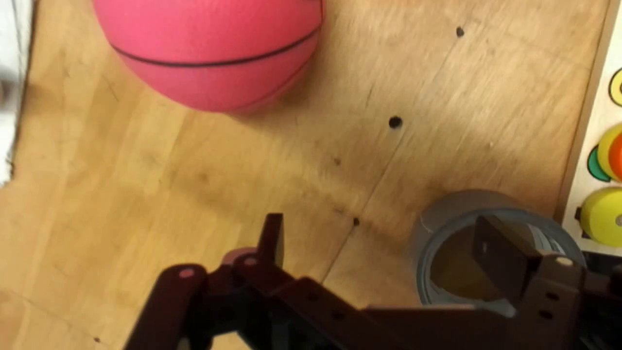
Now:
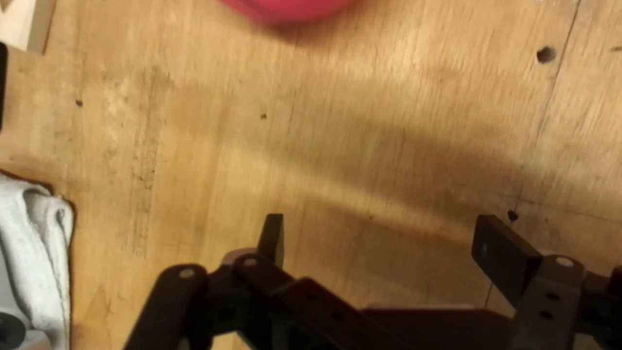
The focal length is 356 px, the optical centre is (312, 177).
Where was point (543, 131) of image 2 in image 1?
out of view
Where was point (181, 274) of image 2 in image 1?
on the gripper
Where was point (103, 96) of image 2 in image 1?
out of view
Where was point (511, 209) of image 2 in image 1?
[460, 26]
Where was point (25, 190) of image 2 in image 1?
out of view
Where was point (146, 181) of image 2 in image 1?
out of view
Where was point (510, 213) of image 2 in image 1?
[458, 29]
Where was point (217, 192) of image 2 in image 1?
out of view
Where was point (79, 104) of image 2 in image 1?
out of view
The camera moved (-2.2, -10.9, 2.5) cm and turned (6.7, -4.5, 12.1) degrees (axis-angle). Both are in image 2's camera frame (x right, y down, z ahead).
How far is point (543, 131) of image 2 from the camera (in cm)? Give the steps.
Match in image 1: out of view, so can't triangulate
Depth by eye ~ 19.9 cm
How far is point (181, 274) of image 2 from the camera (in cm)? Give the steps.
Match in image 1: it moves with the camera, so can't triangulate
Depth by eye ~ 10.5 cm
